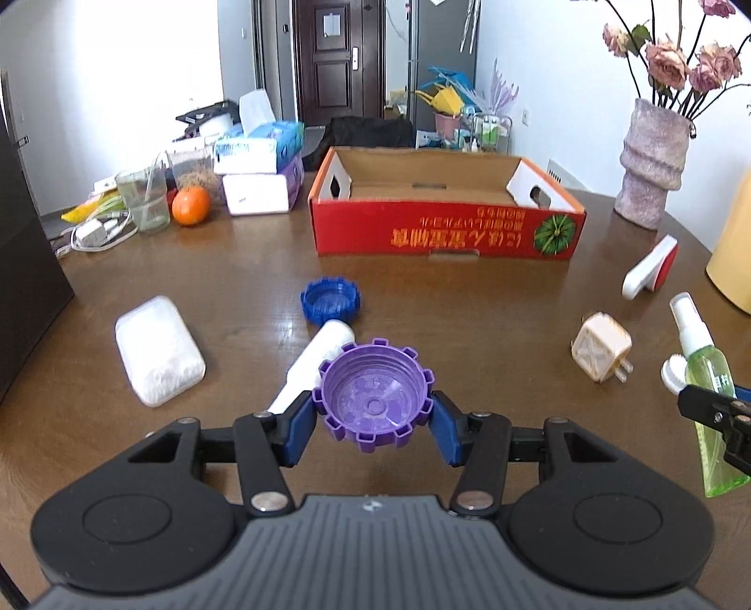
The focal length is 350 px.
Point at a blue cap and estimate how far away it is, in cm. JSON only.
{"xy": [327, 299], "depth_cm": 32.9}
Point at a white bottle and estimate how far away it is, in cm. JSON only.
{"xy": [303, 376], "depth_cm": 24.3}
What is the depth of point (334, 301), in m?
0.325
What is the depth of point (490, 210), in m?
0.362
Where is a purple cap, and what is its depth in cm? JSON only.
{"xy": [371, 399], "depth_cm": 15.7}
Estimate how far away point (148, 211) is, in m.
0.457
